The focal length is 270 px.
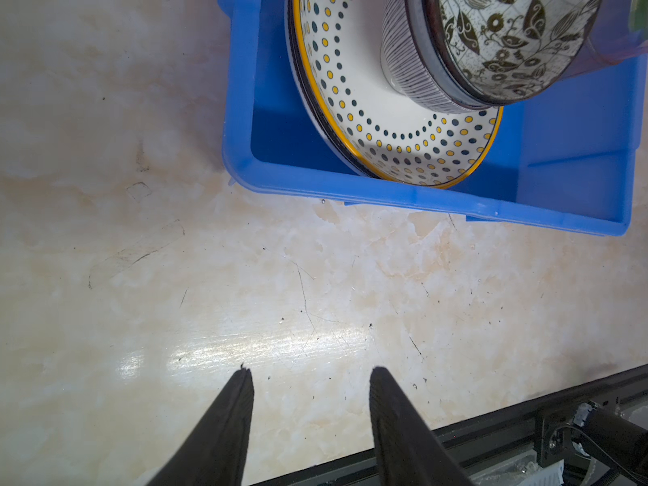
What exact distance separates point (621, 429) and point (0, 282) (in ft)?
2.169

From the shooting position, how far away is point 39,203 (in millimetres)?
162

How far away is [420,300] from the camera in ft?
0.989

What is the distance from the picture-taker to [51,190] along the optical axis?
16.4cm

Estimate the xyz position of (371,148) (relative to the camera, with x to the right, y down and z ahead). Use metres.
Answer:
(0.037, -0.069, 0.213)

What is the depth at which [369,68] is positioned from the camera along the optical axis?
8.35 inches

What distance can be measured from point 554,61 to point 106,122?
294mm

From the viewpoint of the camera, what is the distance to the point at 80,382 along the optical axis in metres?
0.179

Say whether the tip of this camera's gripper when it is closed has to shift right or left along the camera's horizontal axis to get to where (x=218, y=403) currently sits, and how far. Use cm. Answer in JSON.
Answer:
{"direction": "left", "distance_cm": 2.3}

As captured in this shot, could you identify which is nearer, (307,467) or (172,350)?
(172,350)

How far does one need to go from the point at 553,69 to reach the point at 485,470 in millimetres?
412

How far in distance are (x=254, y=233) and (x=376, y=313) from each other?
14.4 centimetres

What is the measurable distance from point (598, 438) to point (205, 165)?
0.580 m

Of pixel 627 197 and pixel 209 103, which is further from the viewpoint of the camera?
pixel 627 197

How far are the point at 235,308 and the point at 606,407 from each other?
23.33 inches

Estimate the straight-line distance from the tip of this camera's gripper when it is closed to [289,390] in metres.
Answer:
0.169

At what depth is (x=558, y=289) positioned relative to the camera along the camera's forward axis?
40.6 centimetres

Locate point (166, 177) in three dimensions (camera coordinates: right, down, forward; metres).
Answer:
(-0.116, -0.045, 0.191)

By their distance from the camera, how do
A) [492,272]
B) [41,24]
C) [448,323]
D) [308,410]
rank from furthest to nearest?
[492,272]
[448,323]
[308,410]
[41,24]

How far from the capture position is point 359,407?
278 mm

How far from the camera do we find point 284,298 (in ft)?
0.777

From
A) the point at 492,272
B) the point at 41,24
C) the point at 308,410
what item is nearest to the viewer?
the point at 41,24

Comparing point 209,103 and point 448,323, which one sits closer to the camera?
point 209,103

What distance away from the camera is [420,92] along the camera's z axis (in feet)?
0.587

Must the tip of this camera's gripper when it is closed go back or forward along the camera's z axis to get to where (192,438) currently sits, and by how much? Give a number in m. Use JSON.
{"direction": "back", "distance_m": 0.032}

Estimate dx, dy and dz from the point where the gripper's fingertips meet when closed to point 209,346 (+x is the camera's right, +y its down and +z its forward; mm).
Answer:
(-84, 29, 118)

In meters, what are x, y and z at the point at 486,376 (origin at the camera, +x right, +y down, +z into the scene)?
(0.199, 0.154, 0.355)
